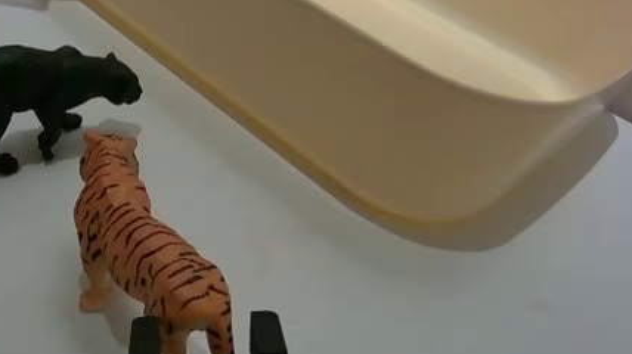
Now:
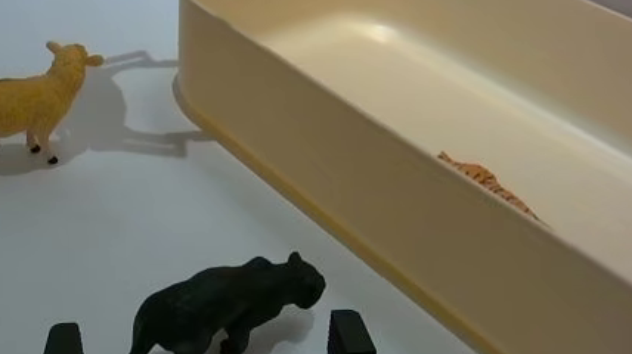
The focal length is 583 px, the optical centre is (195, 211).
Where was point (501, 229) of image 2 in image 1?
[292, 22]
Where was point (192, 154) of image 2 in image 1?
[54, 9]
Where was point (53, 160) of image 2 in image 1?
out of view
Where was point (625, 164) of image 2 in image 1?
[473, 43]
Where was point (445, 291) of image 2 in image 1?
[264, 109]
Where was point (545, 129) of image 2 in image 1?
[406, 14]
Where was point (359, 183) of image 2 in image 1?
[189, 10]
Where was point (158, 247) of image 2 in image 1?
hidden
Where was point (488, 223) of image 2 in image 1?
[283, 20]
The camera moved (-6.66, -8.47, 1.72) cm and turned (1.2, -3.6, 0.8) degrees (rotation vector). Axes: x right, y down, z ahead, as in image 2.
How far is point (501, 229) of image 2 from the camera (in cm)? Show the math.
Same point in image 1: (292, 22)
Lens distortion: small
Without the rotation = (292, 22) rotated by (-1.2, 3.6, -0.8) degrees = (327, 32)
Parallax in y = 32 - 229 = -197 px
Pixels from centre = 32 - 211 = -179 px
Depth = (focal length * move down - pixels from centre * move ahead) / parallax = (583 * (-8.47) - (-179) * 1.72) / (-197) = (-4938.01 - (-307.88)) / (-197) = -4630.13 / (-197) = 23.5 cm
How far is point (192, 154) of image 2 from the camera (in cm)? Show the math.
Same point in image 1: (54, 9)
Lens distortion: small
Without the rotation = (54, 9) rotated by (-1.2, 3.6, -0.8) degrees = (90, 27)
Parallax in y = 27 - 154 = -127 px
Pixels from centre = 27 - 211 = -184 px
Depth = (focal length * move down - pixels from centre * move ahead) / parallax = (583 * (-8.47) - (-184) * 1.72) / (-127) = (-4938.01 - (-316.48)) / (-127) = -4621.53 / (-127) = 36.4 cm
